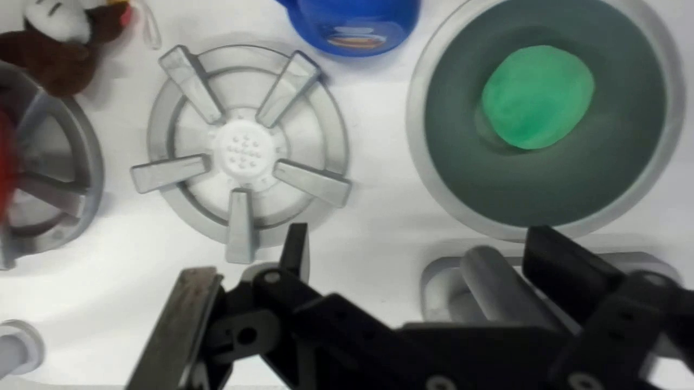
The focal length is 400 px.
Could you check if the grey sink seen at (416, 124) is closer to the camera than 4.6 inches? Nope.
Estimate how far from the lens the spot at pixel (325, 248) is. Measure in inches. 11.5 inches.
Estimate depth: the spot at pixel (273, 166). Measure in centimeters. 26.5 centimeters.
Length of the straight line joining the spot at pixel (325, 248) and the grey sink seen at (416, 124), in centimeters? 11.0 centimeters.
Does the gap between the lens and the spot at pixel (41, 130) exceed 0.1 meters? Yep.
